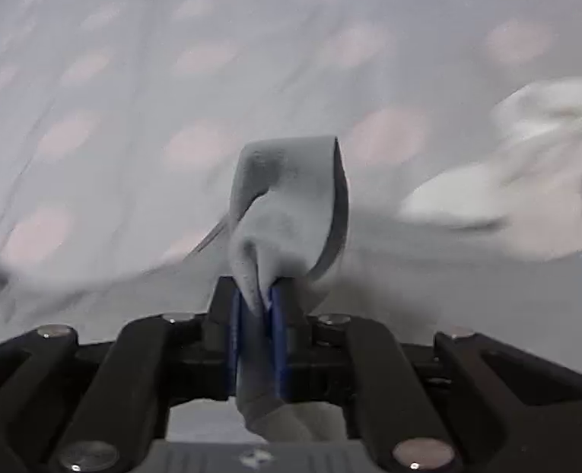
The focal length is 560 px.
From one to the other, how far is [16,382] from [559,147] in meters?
0.390

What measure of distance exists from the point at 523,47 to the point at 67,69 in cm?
56.7

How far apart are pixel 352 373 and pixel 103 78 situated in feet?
2.155

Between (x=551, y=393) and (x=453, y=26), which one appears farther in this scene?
(x=453, y=26)

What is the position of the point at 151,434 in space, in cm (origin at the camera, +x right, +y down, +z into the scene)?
(-1.7, 2.5, 6.6)

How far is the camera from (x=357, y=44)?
22.30 inches

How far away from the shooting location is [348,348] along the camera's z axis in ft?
0.305

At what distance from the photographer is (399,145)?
1.509 feet

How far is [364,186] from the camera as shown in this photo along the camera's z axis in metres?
0.440

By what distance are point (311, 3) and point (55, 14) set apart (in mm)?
477

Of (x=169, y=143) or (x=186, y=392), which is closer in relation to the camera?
(x=186, y=392)

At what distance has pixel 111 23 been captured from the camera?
0.762 metres

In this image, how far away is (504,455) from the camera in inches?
2.27

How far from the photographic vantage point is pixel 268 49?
23.82 inches

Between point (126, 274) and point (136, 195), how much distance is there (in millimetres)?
91

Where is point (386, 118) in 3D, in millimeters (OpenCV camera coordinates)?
(83, -101, 484)

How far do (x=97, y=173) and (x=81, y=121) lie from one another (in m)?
0.108

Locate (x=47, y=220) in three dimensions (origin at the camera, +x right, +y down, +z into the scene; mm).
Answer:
(-230, -10, 508)

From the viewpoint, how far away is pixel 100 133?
582 millimetres

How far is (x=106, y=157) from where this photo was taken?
55.2cm

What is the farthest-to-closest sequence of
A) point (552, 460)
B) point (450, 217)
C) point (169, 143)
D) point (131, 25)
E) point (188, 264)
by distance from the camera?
1. point (131, 25)
2. point (169, 143)
3. point (188, 264)
4. point (450, 217)
5. point (552, 460)

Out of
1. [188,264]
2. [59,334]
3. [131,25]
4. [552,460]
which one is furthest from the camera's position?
[131,25]
